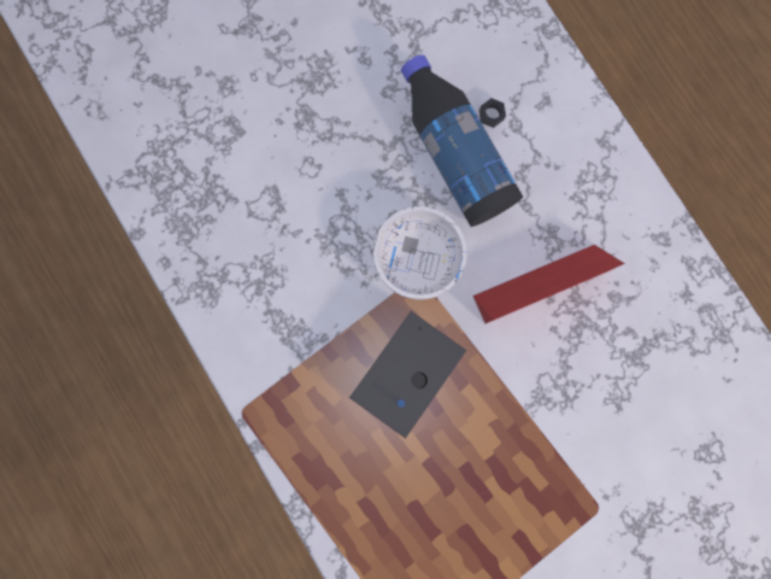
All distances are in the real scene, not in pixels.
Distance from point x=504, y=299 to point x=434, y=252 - 0.088 m
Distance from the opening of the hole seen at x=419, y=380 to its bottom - 0.031 m
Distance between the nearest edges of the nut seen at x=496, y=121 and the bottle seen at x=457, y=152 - 0.014 m
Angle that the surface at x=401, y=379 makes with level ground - 0°
